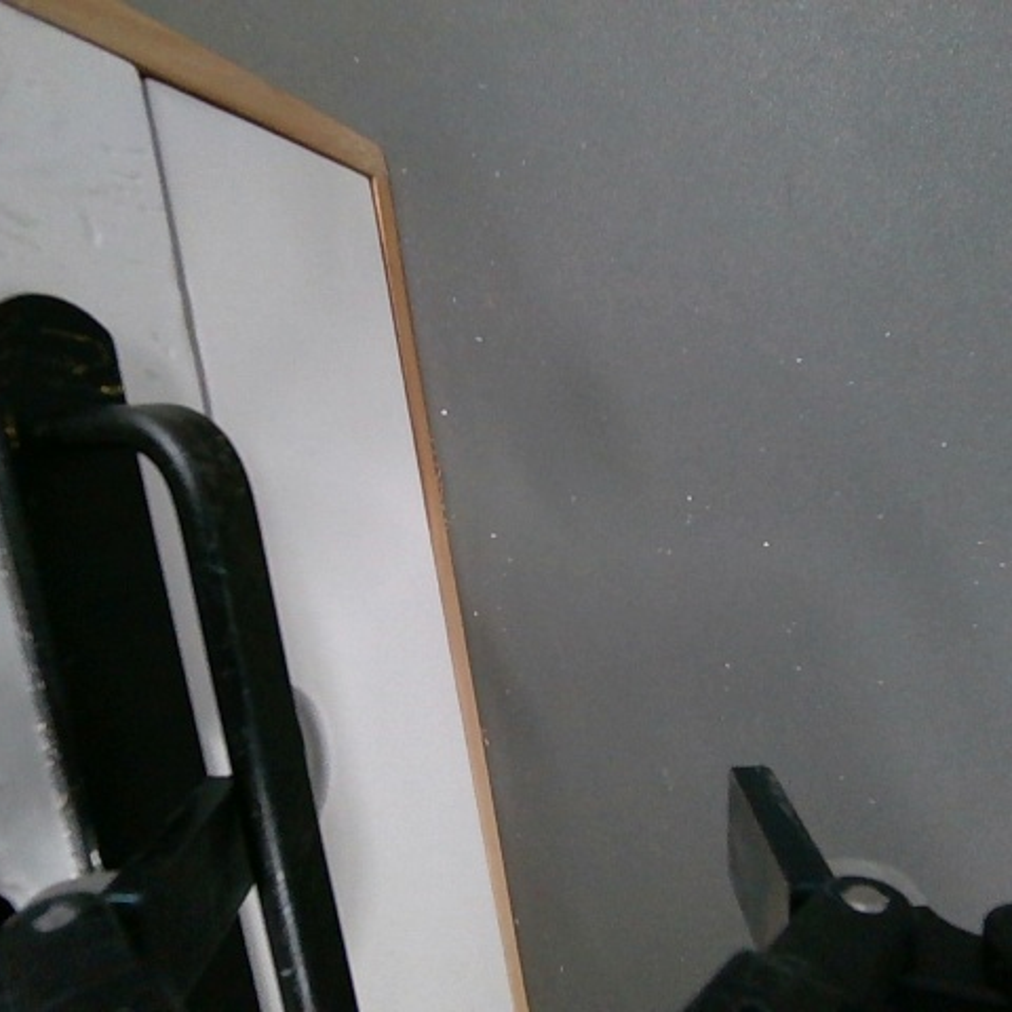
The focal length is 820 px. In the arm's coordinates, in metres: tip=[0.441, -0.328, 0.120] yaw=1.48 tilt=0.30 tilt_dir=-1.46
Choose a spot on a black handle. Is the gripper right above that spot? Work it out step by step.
Black handle: pixel (222, 631)
Where the gripper would land: (622, 640)
Gap right in the image ≈ -0.034 m
Gap up in the image ≈ 0.047 m
Image right, in the arm's axes = (cos(yaw), sin(yaw)) = (cos(1.48), sin(1.48)) = (0.091, 0.996)
Image up, in the arm's axes = (-sin(yaw), cos(yaw)) = (-0.996, 0.091)
Move = gap right × image right + gap up × image up = -0.034 × (0.091, 0.996) + 0.047 × (-0.996, 0.091) = (-0.050, -0.030) m
Target = tip + move = (0.441, -0.328) + (-0.050, -0.030) = (0.391, -0.358) m
Distance to move = √((-0.050)² + (-0.030)²) = 0.058 m
Lined up (within 0.02 m)? 0.058 ≥ 0.02, so no
